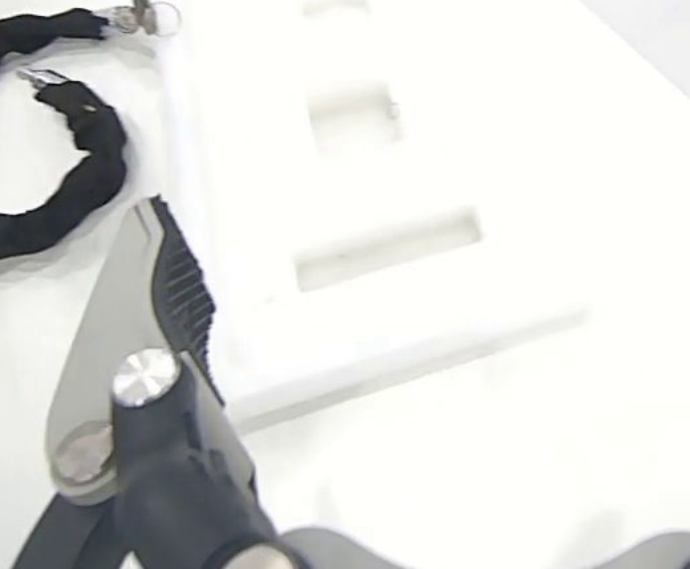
(1) Point column 77, row 560 closer than point column 382, row 387?
Solution: yes
(2) Tell me the distance from the camera to point column 451, row 256. In centimeters, please. Reply in plain English.
Solution: The estimated depth of point column 451, row 256 from the camera is 34.0 cm.
(3) How far is point column 222, row 552 from where the picture was taken (centimeters)? Reply in plain English.
Solution: Relative to the camera, point column 222, row 552 sits at a depth of 7.4 cm.
(4) Please tell me the depth of point column 397, row 374 as seen from the camera. In centimeters, please. Reply in plain English.
Solution: The distance from the camera to point column 397, row 374 is 35.6 cm.
(5) Does point column 599, row 260 lie beyond 15 cm of the camera?
Solution: yes
(6) Next, the distance between point column 397, row 374 and point column 451, row 256. In centimeters, please. Reply in plain English.
Solution: A straight line from point column 397, row 374 to point column 451, row 256 would be 6.9 cm long.
(7) Find the distance between point column 332, row 129 and the camera. In centimeters, please. Reply in plain English.
Solution: From where the picture was taken, point column 332, row 129 is about 38.8 cm away.
